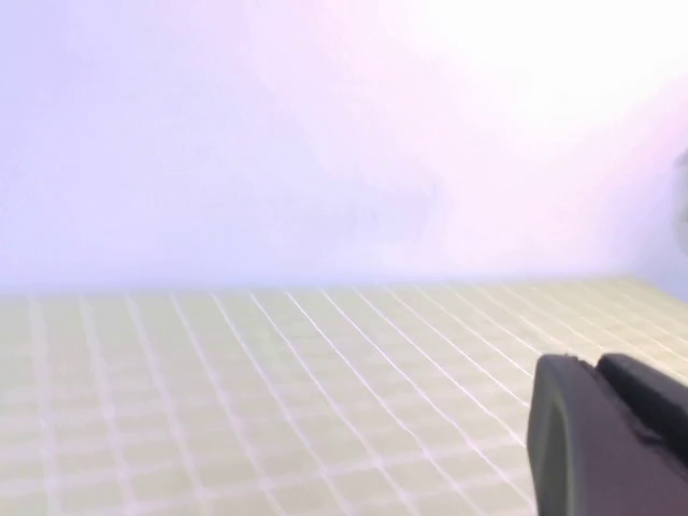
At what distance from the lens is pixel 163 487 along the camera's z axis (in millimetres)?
475

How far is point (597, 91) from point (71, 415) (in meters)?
0.750

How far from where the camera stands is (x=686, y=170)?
99.7 cm

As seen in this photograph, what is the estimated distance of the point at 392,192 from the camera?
0.837 meters

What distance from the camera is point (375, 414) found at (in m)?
0.591

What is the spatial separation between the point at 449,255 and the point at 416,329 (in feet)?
0.594

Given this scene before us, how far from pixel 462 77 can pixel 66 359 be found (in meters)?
0.552

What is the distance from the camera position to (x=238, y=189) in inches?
29.89

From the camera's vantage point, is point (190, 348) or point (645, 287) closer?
point (190, 348)

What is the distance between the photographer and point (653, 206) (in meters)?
1.004

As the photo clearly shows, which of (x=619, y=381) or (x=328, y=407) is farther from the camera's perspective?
(x=328, y=407)

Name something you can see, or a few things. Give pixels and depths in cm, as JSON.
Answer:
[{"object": "pale wall", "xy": [323, 128], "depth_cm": 76.5}]

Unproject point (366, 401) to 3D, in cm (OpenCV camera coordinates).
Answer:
(2.5, 12.6, 60.9)

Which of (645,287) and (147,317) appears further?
(645,287)

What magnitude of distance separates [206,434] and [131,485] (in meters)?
0.078

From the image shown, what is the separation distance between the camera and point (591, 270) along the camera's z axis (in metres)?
1.011

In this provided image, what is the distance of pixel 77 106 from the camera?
2.158ft

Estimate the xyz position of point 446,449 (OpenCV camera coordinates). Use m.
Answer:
(0.090, 0.154, 0.549)
